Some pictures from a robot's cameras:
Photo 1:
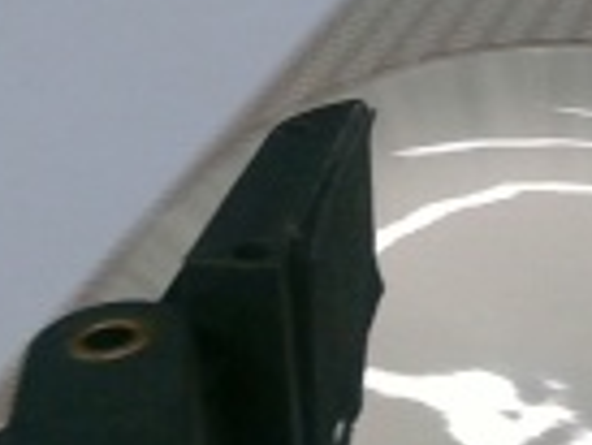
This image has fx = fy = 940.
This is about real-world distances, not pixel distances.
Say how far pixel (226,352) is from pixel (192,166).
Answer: 19.9 cm
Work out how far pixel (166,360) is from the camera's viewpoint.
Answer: 7.3 cm
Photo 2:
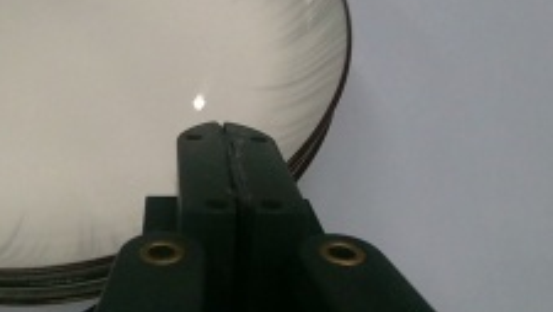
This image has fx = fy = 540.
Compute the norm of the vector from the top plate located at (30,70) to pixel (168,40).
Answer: 5.5 cm
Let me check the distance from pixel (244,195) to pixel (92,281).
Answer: 5.7 cm
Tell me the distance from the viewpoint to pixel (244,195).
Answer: 8.4 cm
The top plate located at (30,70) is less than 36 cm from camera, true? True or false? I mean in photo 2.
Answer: true
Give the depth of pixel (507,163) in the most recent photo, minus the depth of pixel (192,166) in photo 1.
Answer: -6.5 cm
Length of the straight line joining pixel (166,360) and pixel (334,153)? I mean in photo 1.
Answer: 3.0 cm
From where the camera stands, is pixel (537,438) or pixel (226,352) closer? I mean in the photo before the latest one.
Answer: pixel (226,352)
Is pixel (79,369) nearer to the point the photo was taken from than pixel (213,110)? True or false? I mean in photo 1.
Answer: true
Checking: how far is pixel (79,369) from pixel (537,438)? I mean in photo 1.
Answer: 13.4 cm
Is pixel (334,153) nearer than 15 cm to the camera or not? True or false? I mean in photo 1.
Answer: true
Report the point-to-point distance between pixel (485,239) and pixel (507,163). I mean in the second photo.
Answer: 3.5 cm
